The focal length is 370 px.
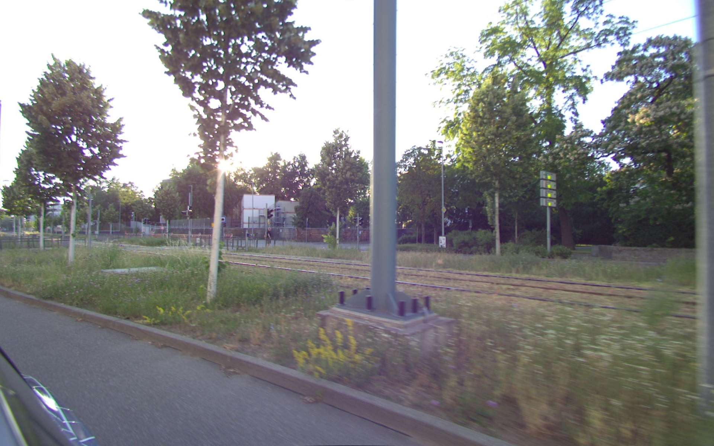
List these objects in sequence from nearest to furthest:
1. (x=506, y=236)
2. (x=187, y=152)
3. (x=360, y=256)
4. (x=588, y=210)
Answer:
(x=187, y=152) < (x=360, y=256) < (x=506, y=236) < (x=588, y=210)

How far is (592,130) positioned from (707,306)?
19476 millimetres

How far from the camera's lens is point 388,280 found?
988 centimetres

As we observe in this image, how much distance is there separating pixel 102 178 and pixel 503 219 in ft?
131

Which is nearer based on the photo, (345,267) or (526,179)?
(345,267)

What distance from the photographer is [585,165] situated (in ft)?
79.8

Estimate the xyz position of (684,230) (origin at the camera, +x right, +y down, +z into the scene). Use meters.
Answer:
(17.81, 0.48, 19.81)

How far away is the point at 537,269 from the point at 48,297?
12.3 m

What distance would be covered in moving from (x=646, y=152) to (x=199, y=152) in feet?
75.5

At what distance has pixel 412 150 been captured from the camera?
32476mm

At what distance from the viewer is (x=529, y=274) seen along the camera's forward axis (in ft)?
36.8

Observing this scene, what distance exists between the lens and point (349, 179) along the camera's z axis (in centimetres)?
2117

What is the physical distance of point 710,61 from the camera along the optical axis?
7.89 ft

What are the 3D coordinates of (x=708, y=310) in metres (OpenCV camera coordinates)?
(5.83, 1.41, 6.06)

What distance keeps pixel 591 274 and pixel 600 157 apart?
1592 cm

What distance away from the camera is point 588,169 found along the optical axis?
80.6 feet

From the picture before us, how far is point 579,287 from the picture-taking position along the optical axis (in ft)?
27.7

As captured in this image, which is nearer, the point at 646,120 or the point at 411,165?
the point at 646,120

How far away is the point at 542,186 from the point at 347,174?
41.4ft

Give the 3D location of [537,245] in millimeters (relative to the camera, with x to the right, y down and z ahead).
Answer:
(13164, 1648, 26243)

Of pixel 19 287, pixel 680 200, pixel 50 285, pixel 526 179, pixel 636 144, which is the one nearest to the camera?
pixel 50 285

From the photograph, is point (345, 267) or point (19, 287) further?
point (345, 267)

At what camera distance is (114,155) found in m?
12.9
